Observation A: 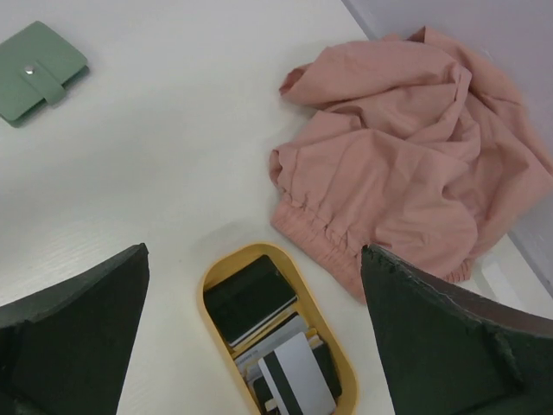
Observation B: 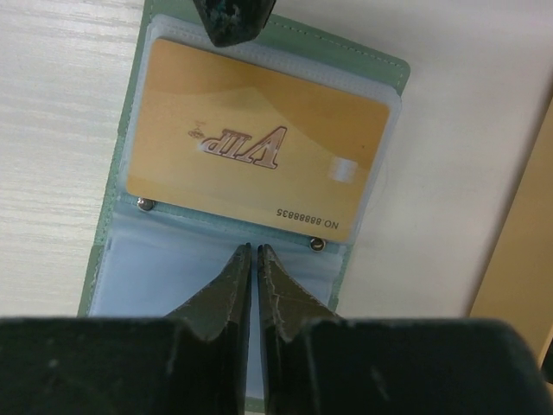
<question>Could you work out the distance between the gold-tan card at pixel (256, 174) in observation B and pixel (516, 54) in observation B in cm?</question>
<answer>12.8 cm</answer>
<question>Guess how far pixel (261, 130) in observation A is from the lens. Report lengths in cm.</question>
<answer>46.0 cm</answer>
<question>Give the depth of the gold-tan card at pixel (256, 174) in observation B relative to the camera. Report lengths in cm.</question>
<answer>13.5 cm</answer>
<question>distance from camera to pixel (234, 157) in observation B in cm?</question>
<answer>13.2 cm</answer>
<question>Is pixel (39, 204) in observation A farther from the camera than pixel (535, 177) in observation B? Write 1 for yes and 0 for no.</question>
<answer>1</answer>
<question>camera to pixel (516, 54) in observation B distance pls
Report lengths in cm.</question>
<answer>16.6 cm</answer>
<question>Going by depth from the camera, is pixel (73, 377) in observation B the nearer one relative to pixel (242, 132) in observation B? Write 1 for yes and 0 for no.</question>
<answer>1</answer>
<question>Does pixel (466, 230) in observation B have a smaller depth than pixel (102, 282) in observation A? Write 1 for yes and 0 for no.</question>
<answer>0</answer>
